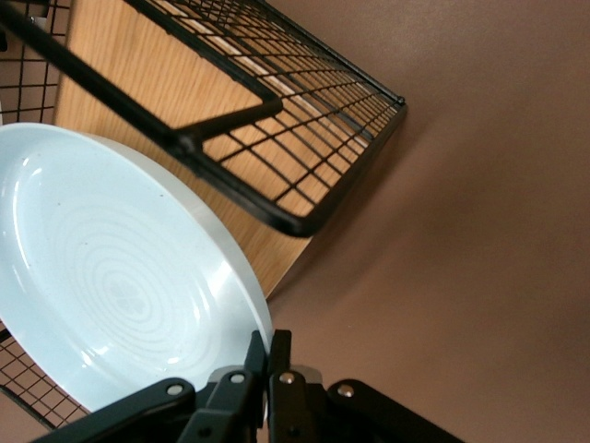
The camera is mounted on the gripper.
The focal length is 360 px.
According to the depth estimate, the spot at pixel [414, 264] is 33.0 centimeters from the camera.
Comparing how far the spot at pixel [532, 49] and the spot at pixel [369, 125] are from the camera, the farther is the spot at pixel [532, 49].
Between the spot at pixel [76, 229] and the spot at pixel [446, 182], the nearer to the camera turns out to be the spot at pixel [76, 229].
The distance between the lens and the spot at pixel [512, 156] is 26.9 centimeters.
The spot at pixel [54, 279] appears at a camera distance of 19.3 centimeters.
